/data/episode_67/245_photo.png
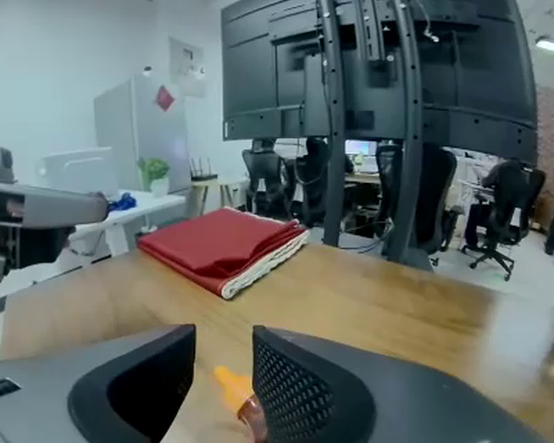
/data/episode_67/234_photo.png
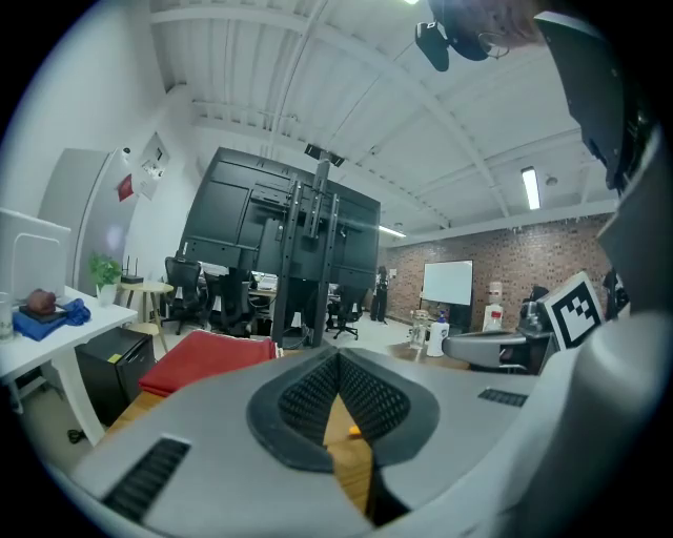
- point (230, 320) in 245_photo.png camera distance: 25.2 centimeters
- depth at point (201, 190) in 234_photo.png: 67.4 centimeters
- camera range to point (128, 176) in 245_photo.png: 123.2 centimeters
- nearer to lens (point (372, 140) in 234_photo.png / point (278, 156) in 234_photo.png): point (372, 140) in 234_photo.png
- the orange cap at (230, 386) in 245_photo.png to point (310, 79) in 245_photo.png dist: 84.4 centimeters
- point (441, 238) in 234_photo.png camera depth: 402.3 centimeters
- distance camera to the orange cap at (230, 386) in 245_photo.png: 16.0 centimeters
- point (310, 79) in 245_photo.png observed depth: 67.5 centimeters
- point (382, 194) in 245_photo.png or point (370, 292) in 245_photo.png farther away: point (382, 194) in 245_photo.png
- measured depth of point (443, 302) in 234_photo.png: 315.2 centimeters
